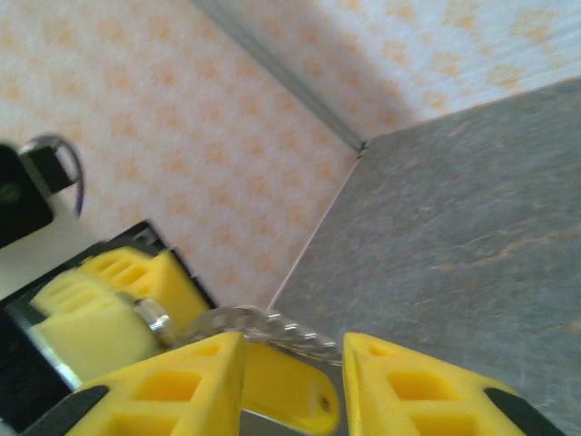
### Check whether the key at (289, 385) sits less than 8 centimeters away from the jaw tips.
yep

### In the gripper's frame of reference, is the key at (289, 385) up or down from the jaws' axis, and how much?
3.6 centimeters down

